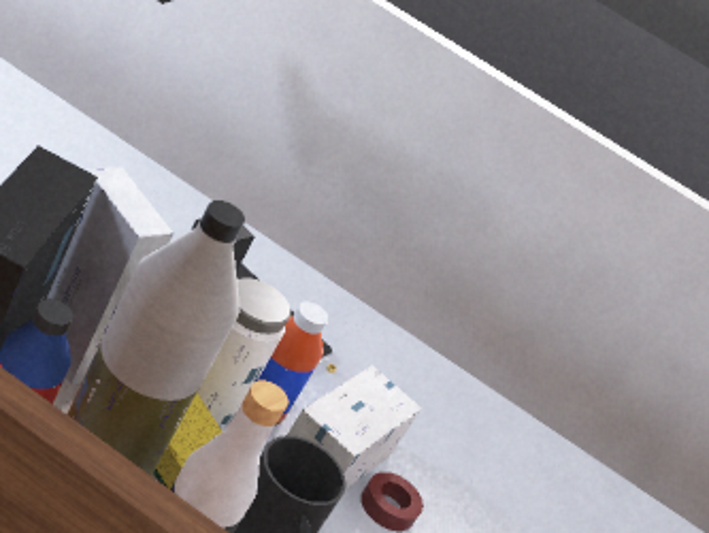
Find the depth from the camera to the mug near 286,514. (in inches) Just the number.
44.3
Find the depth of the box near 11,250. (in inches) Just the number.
40.9
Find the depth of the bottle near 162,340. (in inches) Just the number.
39.7
